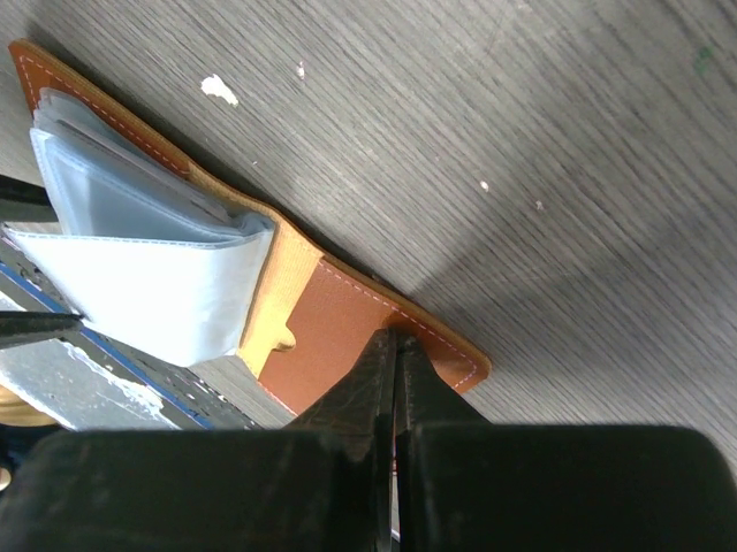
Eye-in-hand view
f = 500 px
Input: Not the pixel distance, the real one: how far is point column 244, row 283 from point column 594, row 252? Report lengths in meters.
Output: about 0.10 meters
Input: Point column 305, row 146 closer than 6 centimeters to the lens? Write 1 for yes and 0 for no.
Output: 0
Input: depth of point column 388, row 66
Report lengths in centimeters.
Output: about 9 centimeters
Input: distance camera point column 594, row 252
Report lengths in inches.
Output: about 4 inches
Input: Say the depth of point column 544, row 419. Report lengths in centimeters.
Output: about 14 centimeters
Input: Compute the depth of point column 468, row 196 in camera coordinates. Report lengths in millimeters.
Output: about 104 millimeters
